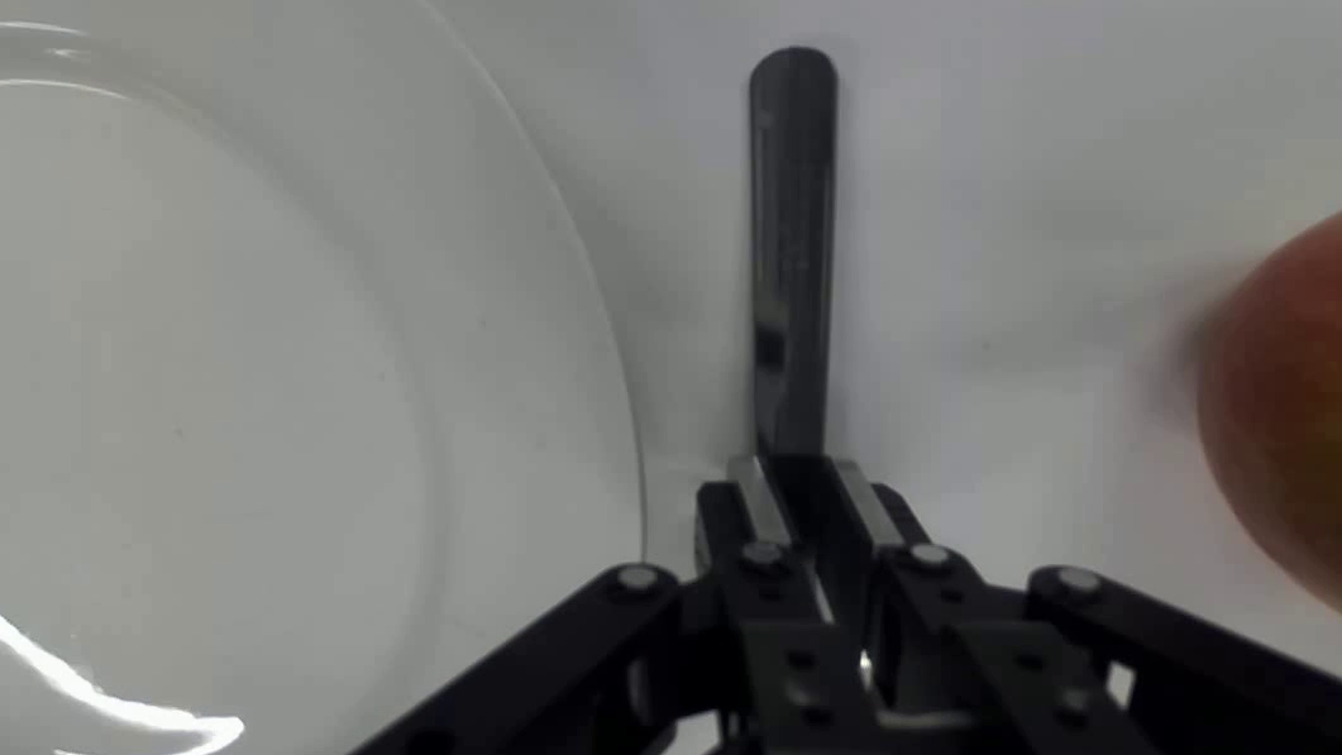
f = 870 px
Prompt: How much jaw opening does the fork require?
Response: 0.6 inches

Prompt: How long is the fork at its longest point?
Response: 3.0 inches

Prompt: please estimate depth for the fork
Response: 6.4 inches

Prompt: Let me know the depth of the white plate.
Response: 7.3 inches

